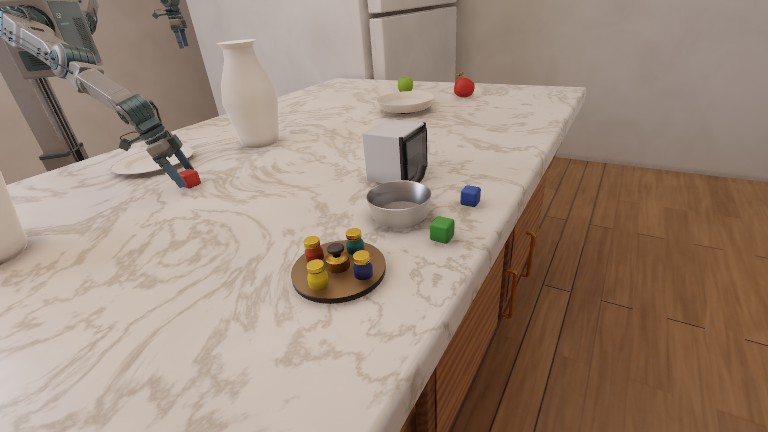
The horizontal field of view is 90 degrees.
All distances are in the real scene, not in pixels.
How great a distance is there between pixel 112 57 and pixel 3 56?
8.342 ft

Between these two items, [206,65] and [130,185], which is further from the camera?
[206,65]

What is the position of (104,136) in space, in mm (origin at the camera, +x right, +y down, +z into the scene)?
(-2693, -766, 3695)

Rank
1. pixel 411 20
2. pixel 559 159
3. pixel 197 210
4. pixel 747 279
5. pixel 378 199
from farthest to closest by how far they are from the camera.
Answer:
pixel 559 159
pixel 411 20
pixel 747 279
pixel 197 210
pixel 378 199

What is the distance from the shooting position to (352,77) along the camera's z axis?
2594mm

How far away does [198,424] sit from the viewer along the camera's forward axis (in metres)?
0.485

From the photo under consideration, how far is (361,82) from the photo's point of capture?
2.399 m

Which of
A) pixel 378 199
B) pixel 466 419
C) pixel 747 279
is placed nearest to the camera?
pixel 378 199

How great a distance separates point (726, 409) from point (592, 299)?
0.643 m

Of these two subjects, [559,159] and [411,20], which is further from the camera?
[559,159]

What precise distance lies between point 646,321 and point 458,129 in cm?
131.0

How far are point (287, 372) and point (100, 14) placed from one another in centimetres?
432.3

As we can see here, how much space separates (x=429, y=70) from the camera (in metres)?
3.053

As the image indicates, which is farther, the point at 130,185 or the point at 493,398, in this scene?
the point at 493,398

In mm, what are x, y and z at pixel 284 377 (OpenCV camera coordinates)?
(-139, 226, 537)

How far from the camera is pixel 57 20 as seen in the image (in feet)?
4.740

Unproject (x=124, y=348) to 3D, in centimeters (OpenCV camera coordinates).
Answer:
(-41.0, 20.9, 60.6)

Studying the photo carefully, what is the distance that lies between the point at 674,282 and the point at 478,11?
2621 mm

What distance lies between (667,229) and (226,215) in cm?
264.8

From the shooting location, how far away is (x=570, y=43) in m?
3.116

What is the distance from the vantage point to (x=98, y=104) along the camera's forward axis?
360.0 cm

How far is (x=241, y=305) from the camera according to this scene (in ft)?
2.211

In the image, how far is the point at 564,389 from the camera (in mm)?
1533
